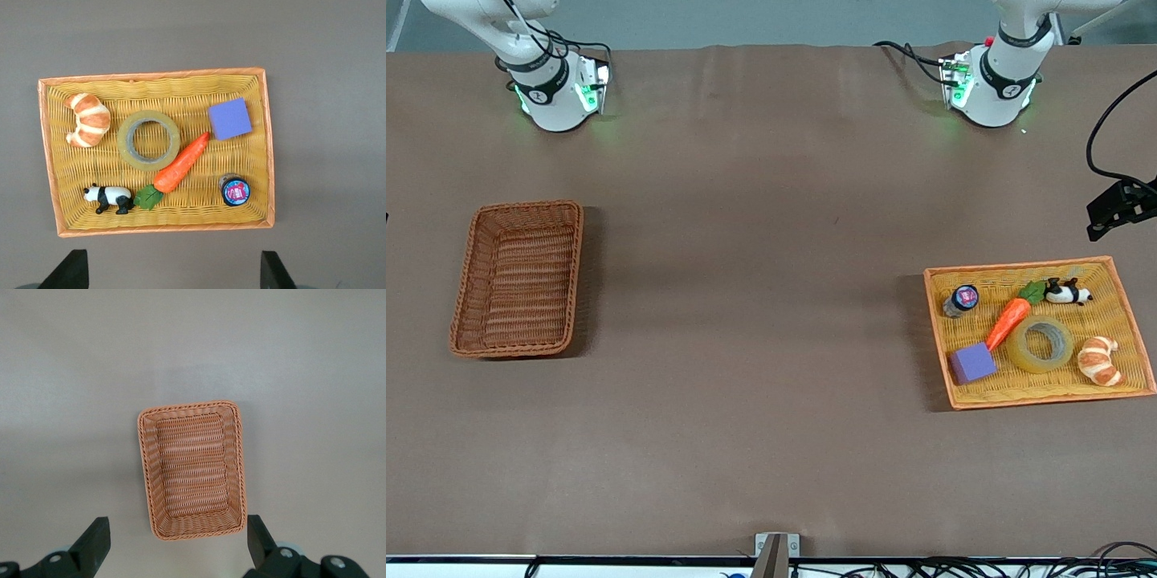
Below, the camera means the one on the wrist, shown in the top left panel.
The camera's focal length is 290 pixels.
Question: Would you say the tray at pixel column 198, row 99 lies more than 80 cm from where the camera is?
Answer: No.

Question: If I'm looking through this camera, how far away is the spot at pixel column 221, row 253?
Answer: I'd estimate 58.9 cm.

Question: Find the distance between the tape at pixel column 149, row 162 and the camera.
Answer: About 53.3 cm from the camera.

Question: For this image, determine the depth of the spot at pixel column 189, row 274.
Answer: It's 59.1 cm away.

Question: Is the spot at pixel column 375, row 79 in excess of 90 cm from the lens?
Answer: No.

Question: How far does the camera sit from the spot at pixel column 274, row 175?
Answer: The depth is 58.0 cm.

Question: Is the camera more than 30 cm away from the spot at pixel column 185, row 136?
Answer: Yes.

